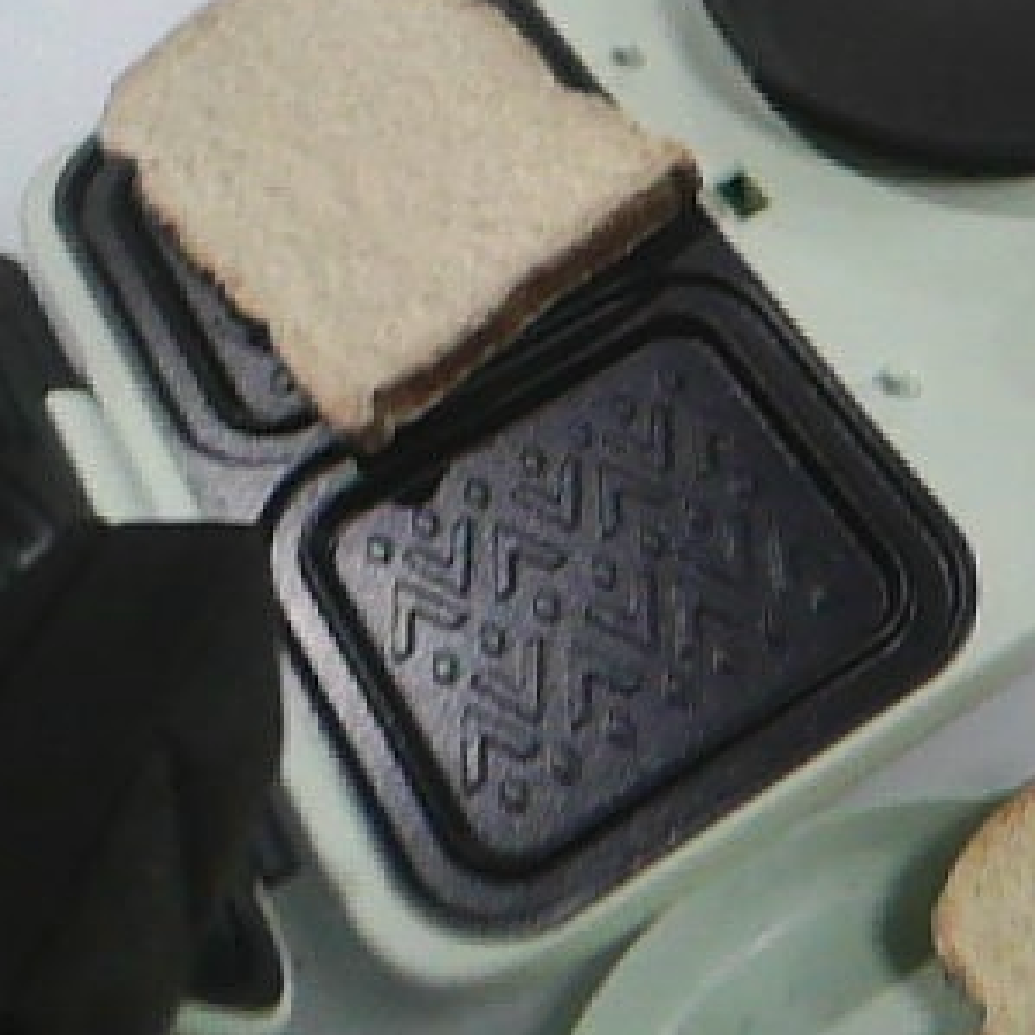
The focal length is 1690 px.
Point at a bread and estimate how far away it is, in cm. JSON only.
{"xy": [351, 136], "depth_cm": 42.2}
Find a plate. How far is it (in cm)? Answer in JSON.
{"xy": [780, 1026], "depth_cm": 36.2}
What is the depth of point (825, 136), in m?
0.428
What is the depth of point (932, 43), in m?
0.446
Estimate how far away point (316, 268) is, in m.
0.401
